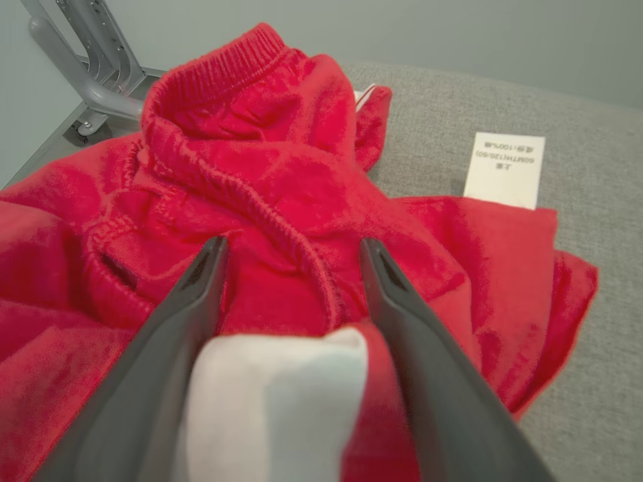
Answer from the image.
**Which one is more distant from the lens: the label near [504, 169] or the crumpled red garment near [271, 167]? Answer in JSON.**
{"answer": "label"}

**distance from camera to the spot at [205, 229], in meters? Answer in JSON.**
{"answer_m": 0.113}

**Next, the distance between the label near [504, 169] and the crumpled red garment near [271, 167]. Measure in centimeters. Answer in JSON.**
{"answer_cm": 9.5}

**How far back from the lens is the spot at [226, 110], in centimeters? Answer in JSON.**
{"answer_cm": 12.4}

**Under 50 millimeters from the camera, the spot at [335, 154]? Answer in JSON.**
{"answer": false}

